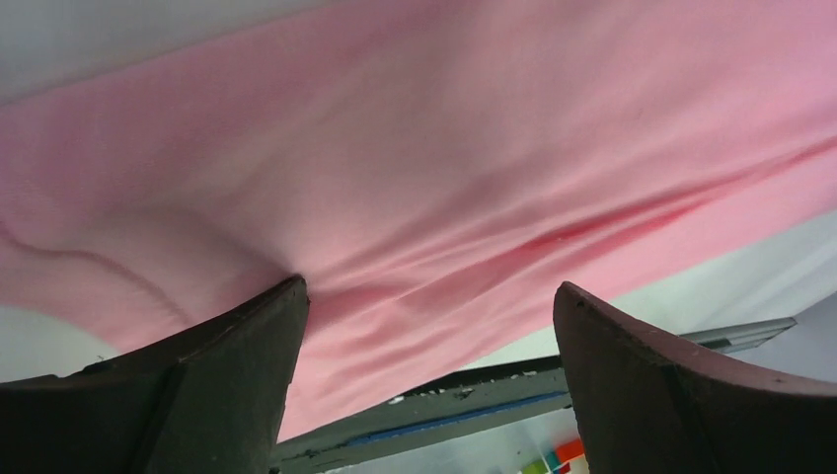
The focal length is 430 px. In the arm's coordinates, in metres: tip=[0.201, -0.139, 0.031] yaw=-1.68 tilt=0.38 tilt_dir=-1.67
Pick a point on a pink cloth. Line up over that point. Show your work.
Pink cloth: pixel (423, 158)
Going straight down, the gripper lands at: (411, 262)
Error right in the picture ≈ 0.006 m
Error up in the picture ≈ 0.045 m
Picture right, in the arm's axes = (cos(yaw), sin(yaw)) = (cos(-1.68), sin(-1.68)) = (-0.109, -0.994)
Picture up, in the arm's axes = (-sin(yaw), cos(yaw)) = (0.994, -0.109)
Move = error right · picture right + error up · picture up = 0.006 · (-0.109, -0.994) + 0.045 · (0.994, -0.109) = (0.044, -0.011) m
New position = tip + move = (0.201, -0.139) + (0.044, -0.011) = (0.245, -0.150) m
Distance to move = √(0.044² + (-0.011)²) = 0.045 m
Lined up before the move (within 0.02 m)? 0.045 ≥ 0.02, so no
